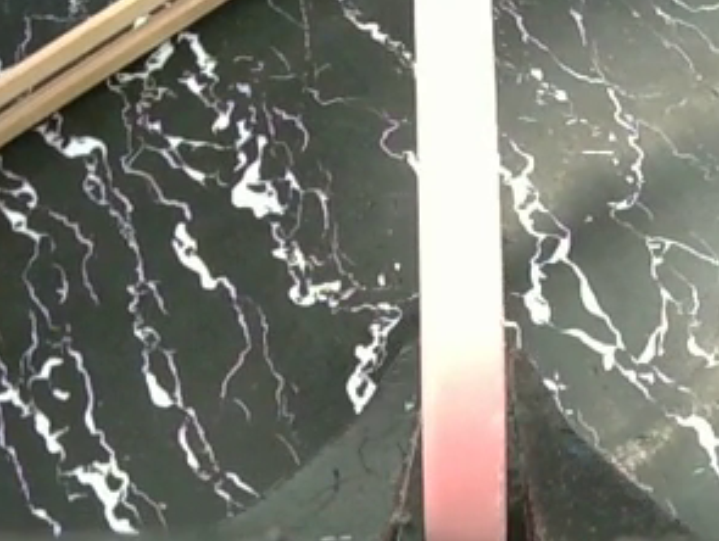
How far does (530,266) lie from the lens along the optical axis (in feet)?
1.715

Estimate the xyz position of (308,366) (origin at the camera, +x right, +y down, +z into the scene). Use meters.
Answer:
(-0.027, 0.054, 0.548)

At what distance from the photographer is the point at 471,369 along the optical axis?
0.092 metres

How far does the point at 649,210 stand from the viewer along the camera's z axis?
51.0 centimetres

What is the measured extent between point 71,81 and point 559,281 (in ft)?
1.178

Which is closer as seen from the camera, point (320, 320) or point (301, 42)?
point (320, 320)

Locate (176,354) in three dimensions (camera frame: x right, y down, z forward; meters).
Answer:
(-0.105, 0.049, 0.579)

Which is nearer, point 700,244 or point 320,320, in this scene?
point 700,244

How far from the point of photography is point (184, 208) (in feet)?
2.020

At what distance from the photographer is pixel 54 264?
2.077 ft

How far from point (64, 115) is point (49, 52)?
0.049m

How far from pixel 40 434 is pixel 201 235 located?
149 millimetres

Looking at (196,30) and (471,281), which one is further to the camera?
(196,30)

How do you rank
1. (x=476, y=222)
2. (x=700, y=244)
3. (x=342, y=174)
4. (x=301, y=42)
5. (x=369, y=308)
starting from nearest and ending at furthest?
(x=476, y=222)
(x=700, y=244)
(x=369, y=308)
(x=342, y=174)
(x=301, y=42)

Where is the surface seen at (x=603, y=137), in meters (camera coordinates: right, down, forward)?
(0.140, -0.076, 0.534)

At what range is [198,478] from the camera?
54.7 cm

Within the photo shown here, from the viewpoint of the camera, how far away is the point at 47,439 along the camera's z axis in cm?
58.9

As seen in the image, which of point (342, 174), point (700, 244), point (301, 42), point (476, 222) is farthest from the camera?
point (301, 42)

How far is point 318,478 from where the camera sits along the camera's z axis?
0.092 m

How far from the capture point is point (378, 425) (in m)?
0.105

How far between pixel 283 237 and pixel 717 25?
11.25 inches

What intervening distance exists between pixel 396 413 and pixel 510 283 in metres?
0.417

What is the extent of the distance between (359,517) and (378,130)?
517mm
